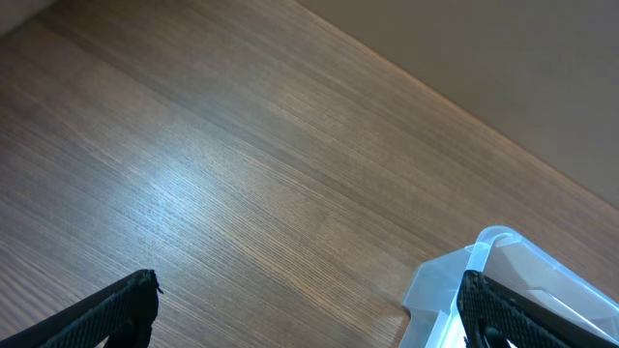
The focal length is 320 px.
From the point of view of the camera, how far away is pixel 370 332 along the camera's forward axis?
0.358m

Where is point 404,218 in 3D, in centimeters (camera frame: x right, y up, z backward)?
(12.4, -5.9, -41.7)

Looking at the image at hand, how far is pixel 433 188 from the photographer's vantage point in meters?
0.442

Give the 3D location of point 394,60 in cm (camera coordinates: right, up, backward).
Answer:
(13.4, 18.4, -50.4)

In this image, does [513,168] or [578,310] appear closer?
[578,310]

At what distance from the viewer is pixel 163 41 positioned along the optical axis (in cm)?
44.0

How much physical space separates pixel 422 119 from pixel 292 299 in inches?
12.68

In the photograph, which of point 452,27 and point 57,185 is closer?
point 57,185

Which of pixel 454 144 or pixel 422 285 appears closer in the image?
pixel 422 285

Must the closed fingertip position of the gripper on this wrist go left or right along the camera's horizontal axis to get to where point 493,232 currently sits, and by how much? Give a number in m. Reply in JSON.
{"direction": "right", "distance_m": 0.167}

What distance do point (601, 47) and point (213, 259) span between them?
489mm

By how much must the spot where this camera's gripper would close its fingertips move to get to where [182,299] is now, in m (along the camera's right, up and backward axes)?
(-0.136, -0.099, -0.237)

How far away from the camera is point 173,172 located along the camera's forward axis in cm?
37.8

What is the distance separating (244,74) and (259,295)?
0.971 feet

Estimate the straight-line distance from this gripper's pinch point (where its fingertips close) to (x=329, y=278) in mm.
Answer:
290

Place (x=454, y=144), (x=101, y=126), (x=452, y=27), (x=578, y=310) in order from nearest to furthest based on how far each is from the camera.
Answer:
(x=578, y=310) → (x=101, y=126) → (x=452, y=27) → (x=454, y=144)

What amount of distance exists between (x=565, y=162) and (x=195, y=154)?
547 millimetres

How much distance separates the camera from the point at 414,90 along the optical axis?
1.636 feet

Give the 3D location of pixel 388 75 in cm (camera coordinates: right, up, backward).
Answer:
(12.3, 15.8, -49.9)

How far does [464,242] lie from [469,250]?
0.156 metres

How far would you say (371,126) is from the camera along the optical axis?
45.9cm

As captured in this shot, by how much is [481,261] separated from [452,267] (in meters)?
0.037

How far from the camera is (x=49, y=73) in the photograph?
39.0 cm

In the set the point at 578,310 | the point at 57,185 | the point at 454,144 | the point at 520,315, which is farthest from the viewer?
the point at 454,144

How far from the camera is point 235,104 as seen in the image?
16.80 inches

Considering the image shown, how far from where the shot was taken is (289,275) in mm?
363

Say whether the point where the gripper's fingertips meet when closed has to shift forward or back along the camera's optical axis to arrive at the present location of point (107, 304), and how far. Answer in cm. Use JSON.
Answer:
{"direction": "back", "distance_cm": 2.3}
